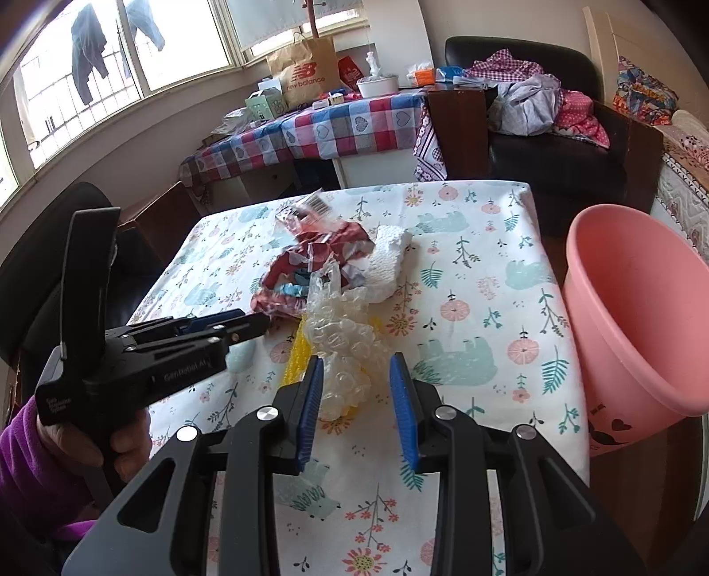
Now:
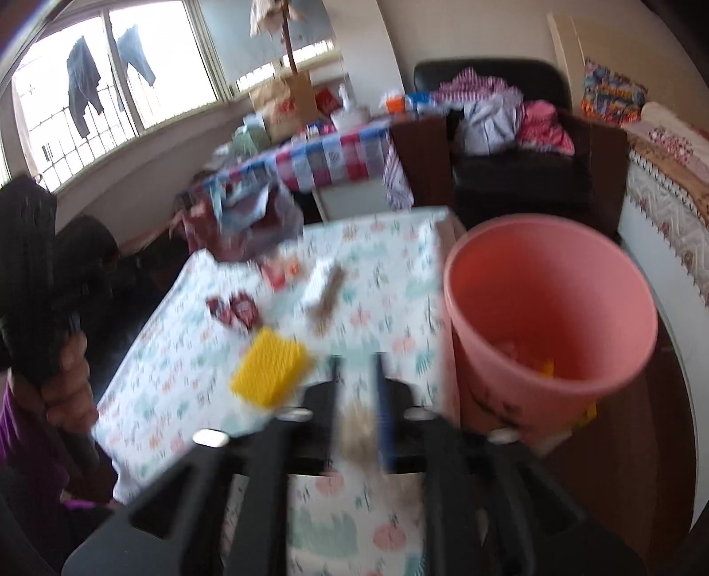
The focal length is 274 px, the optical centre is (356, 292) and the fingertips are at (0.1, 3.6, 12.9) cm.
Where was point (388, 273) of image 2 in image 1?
[476, 250]
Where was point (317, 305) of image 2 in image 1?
[390, 285]
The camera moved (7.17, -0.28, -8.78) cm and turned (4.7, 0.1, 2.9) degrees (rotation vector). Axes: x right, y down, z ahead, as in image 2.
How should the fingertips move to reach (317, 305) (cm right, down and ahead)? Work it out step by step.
Same point in image 1: (390, 285)
Lens distortion: small
Without the rotation = (390, 285) rotated by (-4.7, -0.1, -2.9) degrees = (390, 306)
Shift in x = 390 - 317 = 73 px
Pixels from centre = 390 - 356 = 34 px
Depth = (focal length * move right - pixels from centre * move ahead) / shift = (274 * 7.17 - 34 * (-8.78)) / 73 = (1964.58 - (-298.52)) / 73 = 2263.1 / 73 = 31.0 cm
Right of the camera = (x - centre x) * depth / focal length = (317 - 356) * 31.0 / 274 = -4.4 cm
Down from the camera = (y - centre y) * depth / focal length = (305 - 292) * 31.0 / 274 = 1.5 cm
Offset = (right, down, depth) - fingertips = (-4.4, 1.5, 31.0) - (0.1, 3.6, 12.9) = (-4.5, -2.1, 18.1) cm
Between the fingers? no
